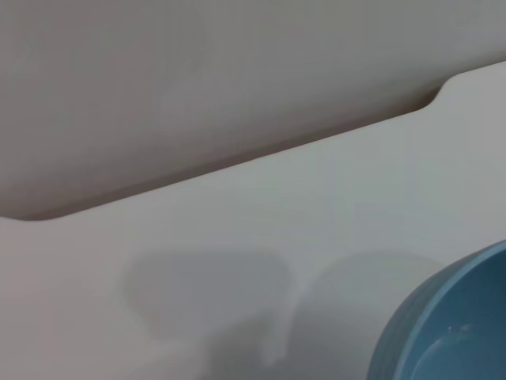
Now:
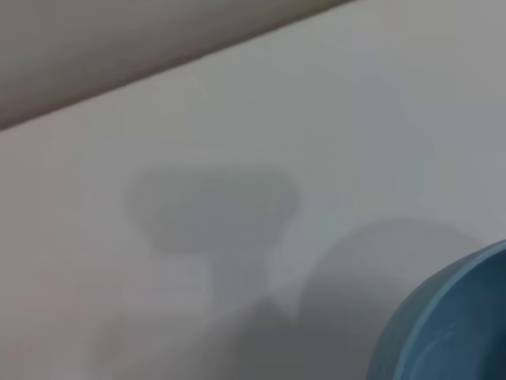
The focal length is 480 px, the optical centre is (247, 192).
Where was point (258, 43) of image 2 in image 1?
[299, 147]
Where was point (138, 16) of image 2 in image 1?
[193, 118]
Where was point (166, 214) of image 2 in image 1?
[205, 307]
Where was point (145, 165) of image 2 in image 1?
[188, 256]
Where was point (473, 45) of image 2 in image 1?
[503, 163]
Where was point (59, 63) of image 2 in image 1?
[115, 155]
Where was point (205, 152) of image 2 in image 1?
[246, 247]
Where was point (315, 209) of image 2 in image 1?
[352, 313]
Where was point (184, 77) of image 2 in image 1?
[229, 174]
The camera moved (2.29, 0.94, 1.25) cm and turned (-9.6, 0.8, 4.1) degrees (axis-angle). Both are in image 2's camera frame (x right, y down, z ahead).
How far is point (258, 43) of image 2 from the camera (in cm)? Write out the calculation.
Same point in image 1: (299, 147)
Lens distortion: small
With the camera's turn undone = (299, 147) rotated by (9.6, -0.8, -4.1) degrees = (287, 60)
Parallax in x = 287 - 258 = 29 px
Pixels from centre = 287 - 247 = 40 px
Depth = (focal length × move right - pixels from centre × move ahead) / parallax = (480 × 2.29 - 40 × 1.25) / 29 = (1099.2 - 50) / 29 = 1049.2 / 29 = 36.2 cm
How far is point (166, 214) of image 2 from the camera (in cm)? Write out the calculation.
Same point in image 1: (205, 307)
Lens distortion: small
With the camera's turn undone = (205, 307) rotated by (9.6, -0.8, -4.1) degrees = (205, 227)
Parallax in x = 205 - 166 = 39 px
Pixels from centre = 205 - 247 = -42 px
Depth = (focal length × move right - pixels from centre × move ahead) / parallax = (480 × 2.29 - (-42) × 1.25) / 39 = (1099.2 - (-52.5)) / 39 = 1151.7 / 39 = 29.5 cm
